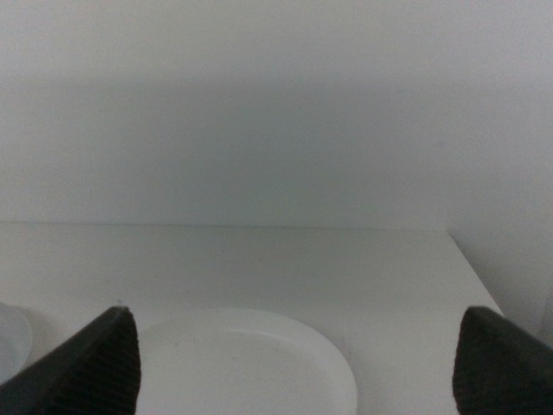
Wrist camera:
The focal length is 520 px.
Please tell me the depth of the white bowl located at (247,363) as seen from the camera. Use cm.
41.8 cm
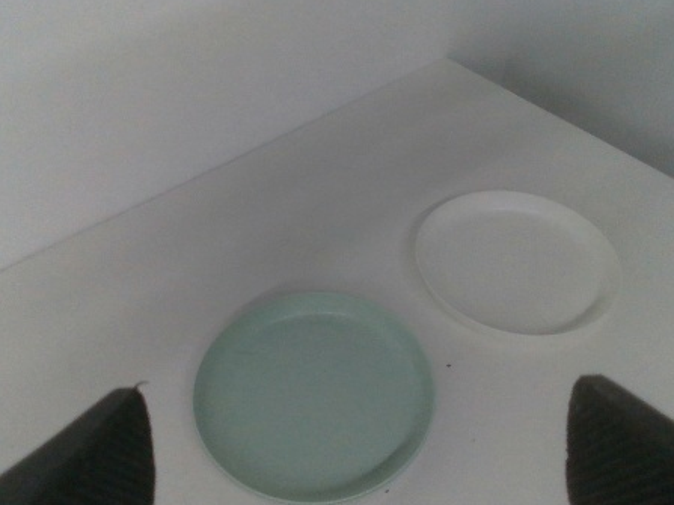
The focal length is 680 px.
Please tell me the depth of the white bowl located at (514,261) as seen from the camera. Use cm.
64.5 cm
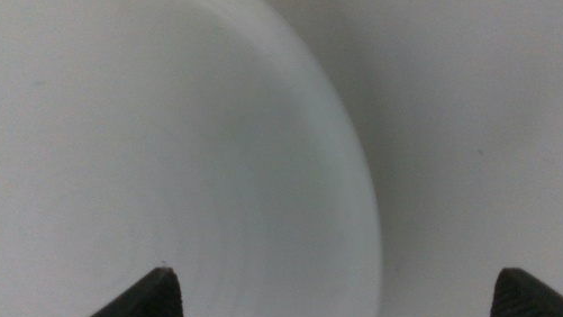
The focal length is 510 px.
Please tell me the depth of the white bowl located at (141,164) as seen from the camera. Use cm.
16.8 cm
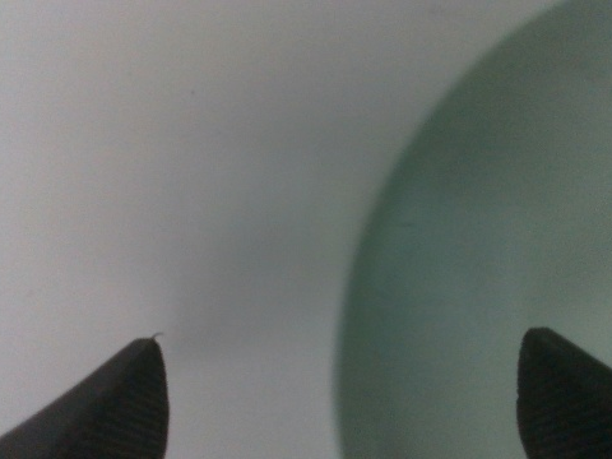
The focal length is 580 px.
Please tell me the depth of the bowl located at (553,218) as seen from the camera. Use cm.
15.2 cm
